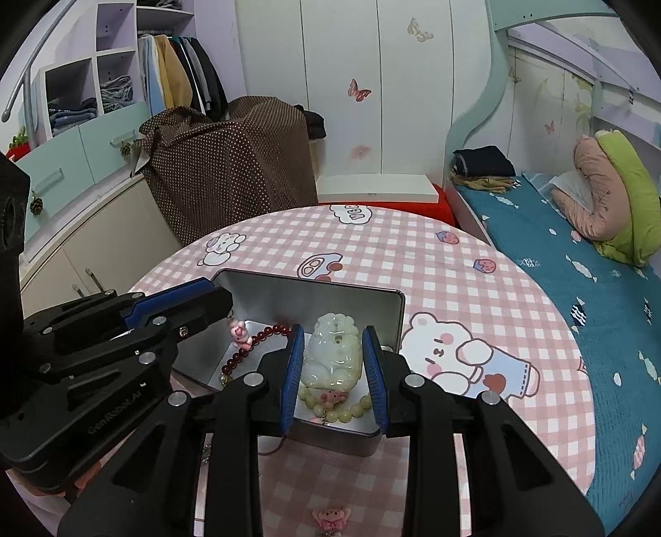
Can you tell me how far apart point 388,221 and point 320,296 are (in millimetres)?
216

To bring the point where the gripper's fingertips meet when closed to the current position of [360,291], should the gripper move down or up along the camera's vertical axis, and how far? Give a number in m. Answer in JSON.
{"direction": "up", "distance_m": 0.022}

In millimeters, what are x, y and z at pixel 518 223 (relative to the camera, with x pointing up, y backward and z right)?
(187, -829, 774)

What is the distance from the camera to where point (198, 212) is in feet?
2.703

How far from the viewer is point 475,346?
18.8cm

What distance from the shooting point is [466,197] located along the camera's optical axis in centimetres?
104.2

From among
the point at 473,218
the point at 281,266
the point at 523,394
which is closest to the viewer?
the point at 523,394

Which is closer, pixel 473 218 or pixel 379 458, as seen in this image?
pixel 379 458

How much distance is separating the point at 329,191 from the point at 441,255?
1038mm

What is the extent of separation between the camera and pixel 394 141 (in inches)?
49.24

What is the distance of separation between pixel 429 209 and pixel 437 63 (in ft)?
2.682

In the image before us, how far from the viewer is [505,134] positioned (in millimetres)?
1063

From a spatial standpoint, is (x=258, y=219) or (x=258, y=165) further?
(x=258, y=165)

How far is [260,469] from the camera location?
12.9 centimetres

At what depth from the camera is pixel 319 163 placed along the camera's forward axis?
1.392m

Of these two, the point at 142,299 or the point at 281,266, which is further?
the point at 281,266

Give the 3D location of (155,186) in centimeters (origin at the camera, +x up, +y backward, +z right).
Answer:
(31.0, -76.0, -65.6)

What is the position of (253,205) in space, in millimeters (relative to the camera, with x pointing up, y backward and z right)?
(193, -744, -235)

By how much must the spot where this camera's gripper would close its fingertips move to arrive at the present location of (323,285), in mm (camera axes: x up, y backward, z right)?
(25, -42, -6)

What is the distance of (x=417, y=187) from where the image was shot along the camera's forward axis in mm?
1196

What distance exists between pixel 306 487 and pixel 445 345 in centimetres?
15.5

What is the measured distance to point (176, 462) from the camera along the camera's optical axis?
4.1 cm

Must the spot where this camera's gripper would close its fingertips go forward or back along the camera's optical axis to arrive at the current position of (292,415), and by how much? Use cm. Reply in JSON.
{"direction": "back", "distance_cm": 5.2}

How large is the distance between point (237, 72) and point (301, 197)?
867mm

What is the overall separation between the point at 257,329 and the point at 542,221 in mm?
1204

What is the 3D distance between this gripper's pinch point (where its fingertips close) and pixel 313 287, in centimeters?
5.3

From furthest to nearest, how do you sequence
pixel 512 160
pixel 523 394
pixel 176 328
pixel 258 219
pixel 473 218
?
pixel 512 160 > pixel 473 218 > pixel 258 219 > pixel 523 394 > pixel 176 328
